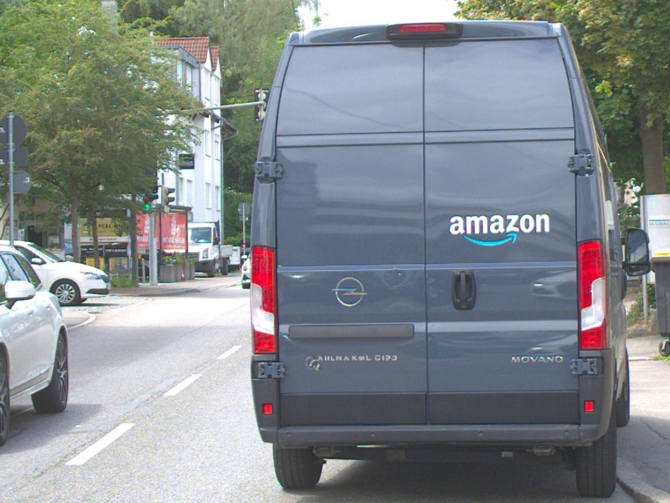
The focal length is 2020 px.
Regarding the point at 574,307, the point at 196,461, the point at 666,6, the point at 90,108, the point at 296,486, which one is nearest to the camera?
the point at 574,307

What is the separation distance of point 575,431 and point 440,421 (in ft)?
2.40

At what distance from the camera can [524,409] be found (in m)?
10.9

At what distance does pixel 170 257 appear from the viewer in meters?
67.8

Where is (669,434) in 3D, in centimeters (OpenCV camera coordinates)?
(259, 141, 1554)

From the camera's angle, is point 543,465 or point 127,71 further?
point 127,71

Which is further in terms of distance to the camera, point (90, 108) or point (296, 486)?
point (90, 108)

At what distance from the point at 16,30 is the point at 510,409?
51122 mm

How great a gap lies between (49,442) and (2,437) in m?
0.55

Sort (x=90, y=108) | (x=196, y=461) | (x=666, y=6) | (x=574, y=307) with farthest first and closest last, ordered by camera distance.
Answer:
(x=90, y=108), (x=666, y=6), (x=196, y=461), (x=574, y=307)

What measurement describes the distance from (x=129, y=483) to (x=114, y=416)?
4930 millimetres

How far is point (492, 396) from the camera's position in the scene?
10845 millimetres

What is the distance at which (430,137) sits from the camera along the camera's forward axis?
10.9 meters

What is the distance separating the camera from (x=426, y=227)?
10.9 meters

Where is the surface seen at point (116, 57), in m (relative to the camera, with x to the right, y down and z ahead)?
(-5.81, -5.12, 53.81)

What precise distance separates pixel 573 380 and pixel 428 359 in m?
0.79

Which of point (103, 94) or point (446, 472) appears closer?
point (446, 472)

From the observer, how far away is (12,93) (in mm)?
56517

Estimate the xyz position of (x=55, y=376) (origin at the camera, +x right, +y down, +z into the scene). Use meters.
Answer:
(-2.31, 1.02, 16.71)

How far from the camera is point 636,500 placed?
474 inches

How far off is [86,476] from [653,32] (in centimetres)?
1724

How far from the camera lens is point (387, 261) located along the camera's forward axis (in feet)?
36.0

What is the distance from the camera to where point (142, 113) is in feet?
178
